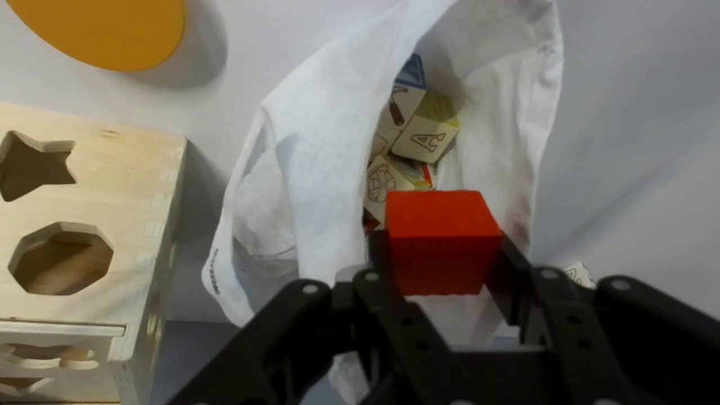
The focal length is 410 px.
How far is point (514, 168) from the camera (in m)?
0.176
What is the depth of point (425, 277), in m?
0.158
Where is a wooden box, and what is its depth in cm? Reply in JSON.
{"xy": [129, 168], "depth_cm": 23.6}
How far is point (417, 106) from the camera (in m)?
0.217
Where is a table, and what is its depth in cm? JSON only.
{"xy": [635, 101], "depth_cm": 26.8}
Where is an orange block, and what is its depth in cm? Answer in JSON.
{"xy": [444, 242], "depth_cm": 14.7}
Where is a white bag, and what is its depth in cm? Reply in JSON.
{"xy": [326, 168], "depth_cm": 16.4}
